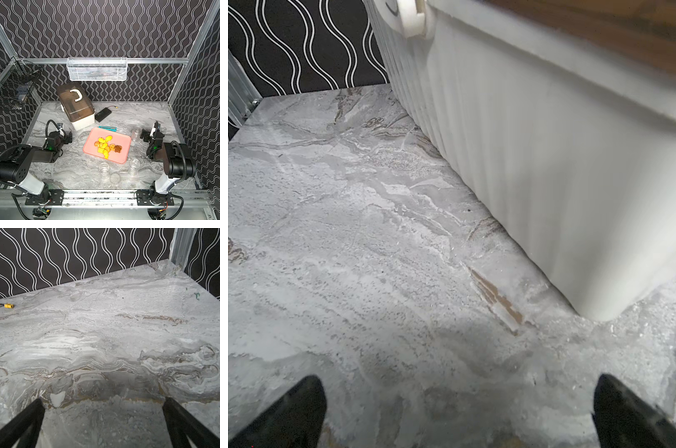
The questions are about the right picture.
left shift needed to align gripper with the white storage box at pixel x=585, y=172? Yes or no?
no
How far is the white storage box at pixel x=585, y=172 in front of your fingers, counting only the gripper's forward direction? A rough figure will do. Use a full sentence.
Looking down the gripper's axis, the fingertips are behind the white storage box at pixel x=585, y=172 by 3cm.
